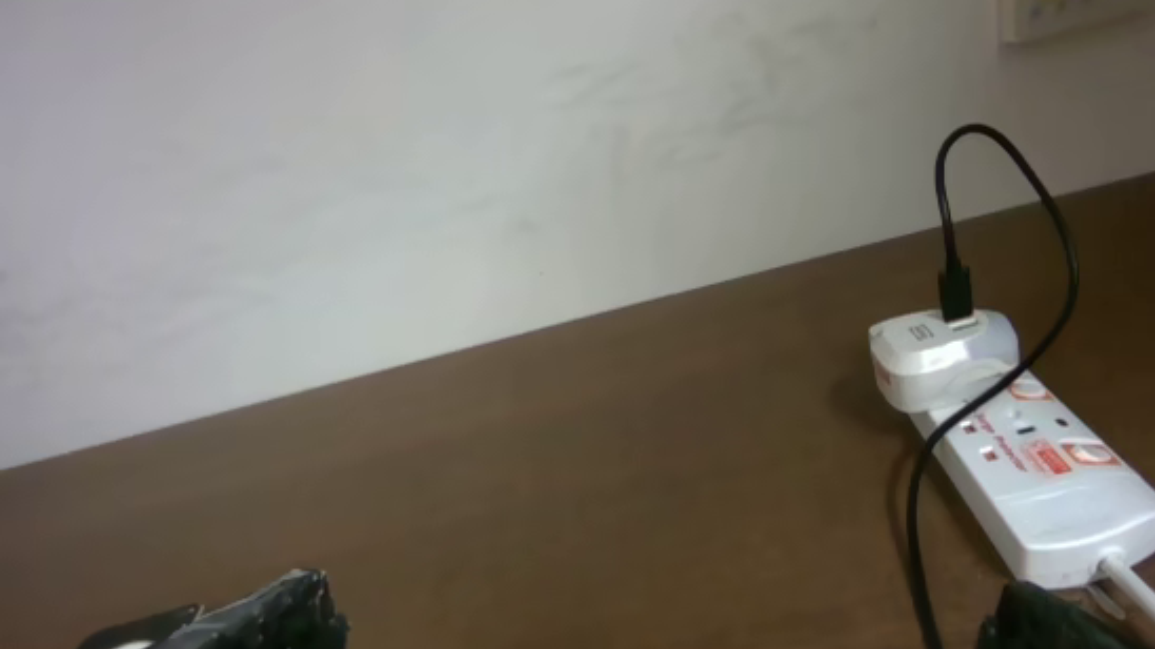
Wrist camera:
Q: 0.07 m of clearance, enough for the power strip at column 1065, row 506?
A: nope
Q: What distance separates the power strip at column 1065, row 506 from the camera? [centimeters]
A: 27.9
